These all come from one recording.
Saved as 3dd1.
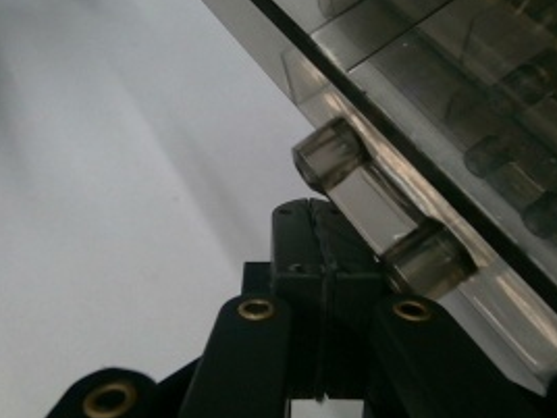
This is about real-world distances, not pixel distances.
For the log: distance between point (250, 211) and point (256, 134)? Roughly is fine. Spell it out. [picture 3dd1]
Thirty-five millimetres
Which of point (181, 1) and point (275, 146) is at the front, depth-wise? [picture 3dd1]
Point (275, 146)
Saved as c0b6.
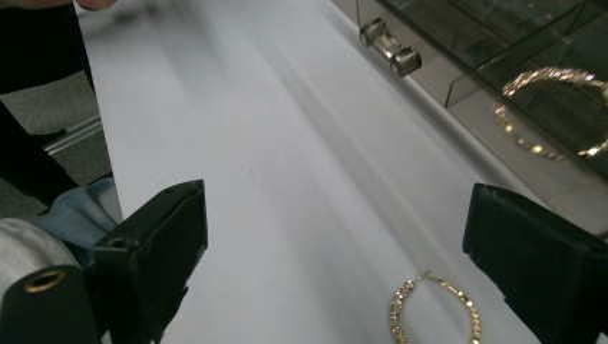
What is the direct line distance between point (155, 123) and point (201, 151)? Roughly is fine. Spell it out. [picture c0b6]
Fifty-seven millimetres
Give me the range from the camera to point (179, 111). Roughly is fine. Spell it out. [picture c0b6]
Two hundred sixty-four millimetres
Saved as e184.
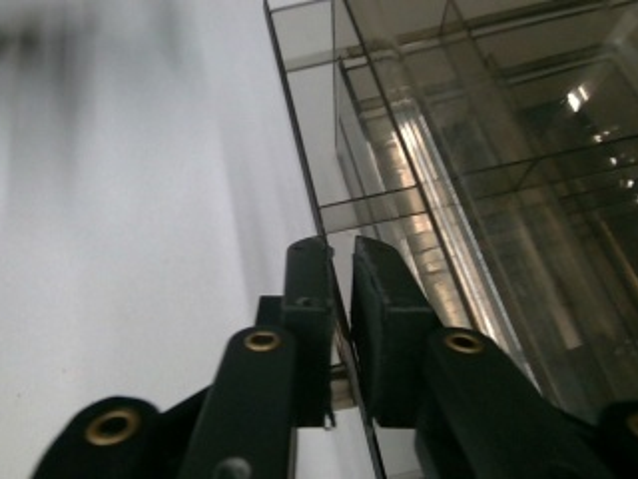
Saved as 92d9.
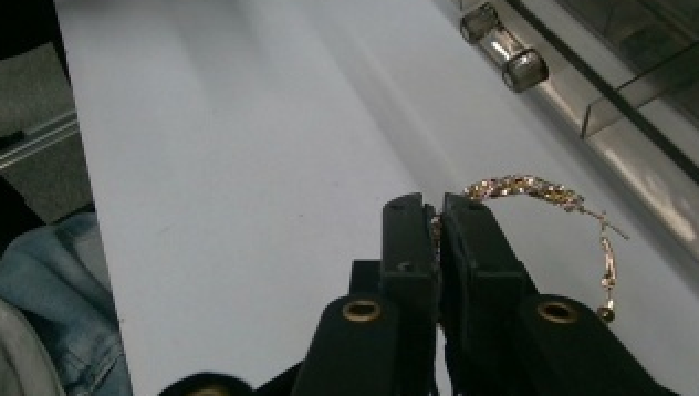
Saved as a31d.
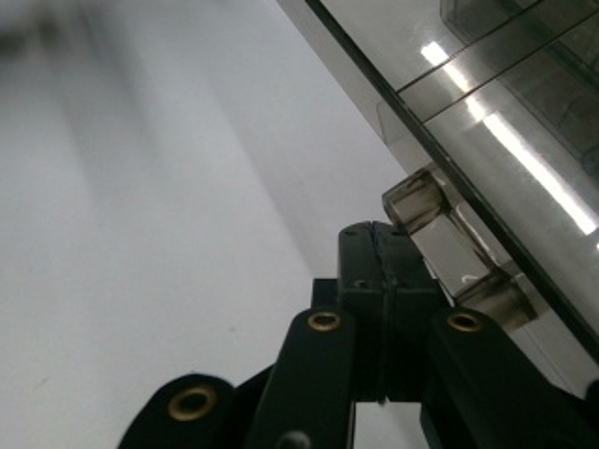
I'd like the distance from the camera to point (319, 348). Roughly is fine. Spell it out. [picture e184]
Seventy-three millimetres
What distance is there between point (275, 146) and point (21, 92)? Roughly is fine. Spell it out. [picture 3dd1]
One hundred forty-seven millimetres
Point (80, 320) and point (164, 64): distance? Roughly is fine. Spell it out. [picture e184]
One hundred seventy-five millimetres
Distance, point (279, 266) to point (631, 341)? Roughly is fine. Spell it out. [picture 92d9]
One hundred forty-eight millimetres
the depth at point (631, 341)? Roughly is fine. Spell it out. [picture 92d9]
One hundred seventy-two millimetres
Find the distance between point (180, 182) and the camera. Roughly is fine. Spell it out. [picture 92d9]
Two hundred sixty-two millimetres
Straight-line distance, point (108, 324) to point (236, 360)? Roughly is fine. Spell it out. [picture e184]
One hundred seventy-five millimetres
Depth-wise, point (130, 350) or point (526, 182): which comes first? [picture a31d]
Point (526, 182)
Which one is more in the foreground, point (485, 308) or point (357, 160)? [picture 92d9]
Point (485, 308)
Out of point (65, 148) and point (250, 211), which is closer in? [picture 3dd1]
Point (250, 211)
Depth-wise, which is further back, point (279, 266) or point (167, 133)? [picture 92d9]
Point (167, 133)
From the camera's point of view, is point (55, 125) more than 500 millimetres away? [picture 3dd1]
No
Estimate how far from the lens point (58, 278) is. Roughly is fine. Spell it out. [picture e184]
Two hundred twenty-three millimetres
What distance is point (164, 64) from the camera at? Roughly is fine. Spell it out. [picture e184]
Two hundred eighty-five millimetres
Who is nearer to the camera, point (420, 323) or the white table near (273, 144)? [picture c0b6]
Point (420, 323)
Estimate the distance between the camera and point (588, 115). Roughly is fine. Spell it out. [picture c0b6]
One hundred seventy millimetres
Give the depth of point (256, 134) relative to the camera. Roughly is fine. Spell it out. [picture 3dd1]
One hundred ninety-one millimetres
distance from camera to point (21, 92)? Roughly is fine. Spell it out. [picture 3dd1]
Two hundred thirty-three millimetres
